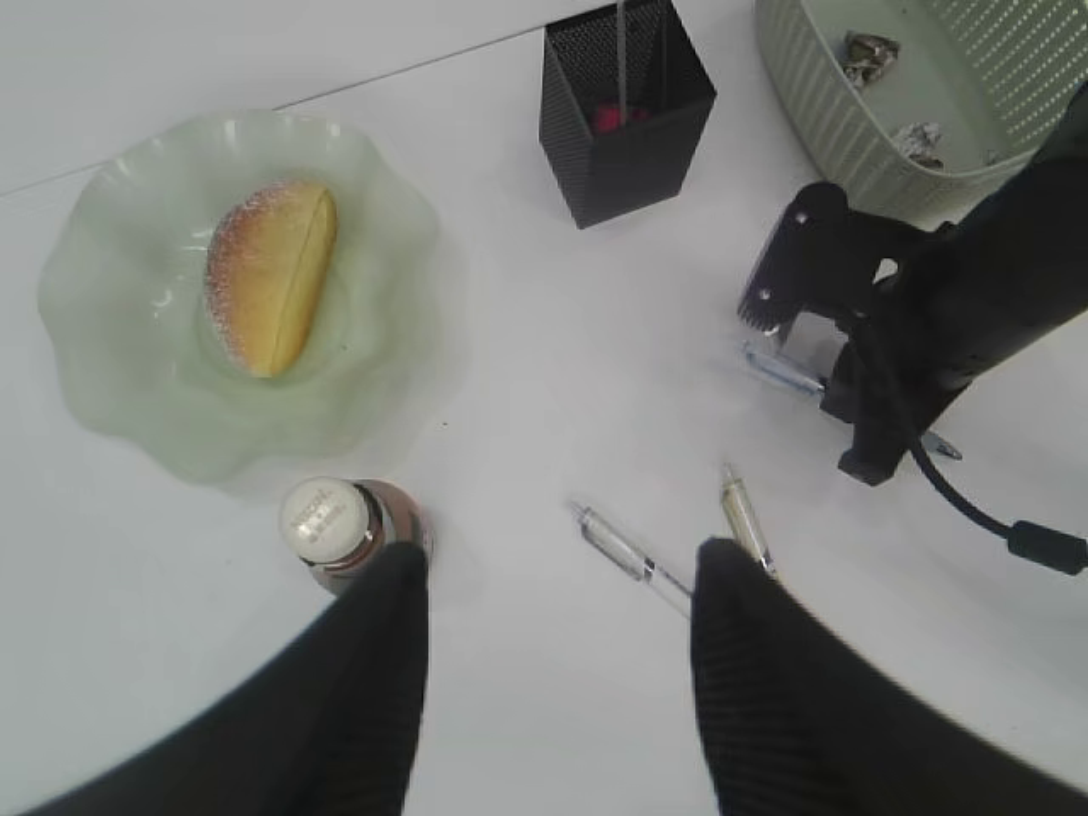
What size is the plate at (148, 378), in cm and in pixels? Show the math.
Real size ≈ 20.7 cm
Edges: (50, 335), (430, 248)
Size in pixels = √((430 − 50)² + (335 − 248)²) = 390 px
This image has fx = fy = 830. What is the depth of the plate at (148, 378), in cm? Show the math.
Depth = focal length × real size ÷ size in pixels = 830 × 20.7 ÷ 390 = 44.1 cm
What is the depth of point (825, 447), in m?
0.50
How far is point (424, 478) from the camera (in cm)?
49.1
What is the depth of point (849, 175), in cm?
51.0
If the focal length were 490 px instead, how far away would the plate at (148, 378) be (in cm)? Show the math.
Depth = focal length × real size ÷ size in pixels = 490 × 20.7 ÷ 390 = 26.0 cm
